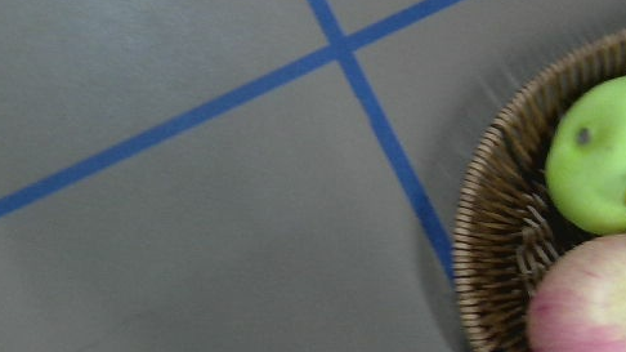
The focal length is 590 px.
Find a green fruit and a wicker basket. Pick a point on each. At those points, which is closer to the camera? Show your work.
Green fruit: pixel (607, 155), depth: about 25.4 cm
Wicker basket: pixel (509, 230), depth: about 28.2 cm
Depths: 25.4 < 28.2
Answer: green fruit
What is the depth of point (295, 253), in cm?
31.5
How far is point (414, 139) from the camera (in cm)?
32.0
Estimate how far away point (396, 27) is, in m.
0.33
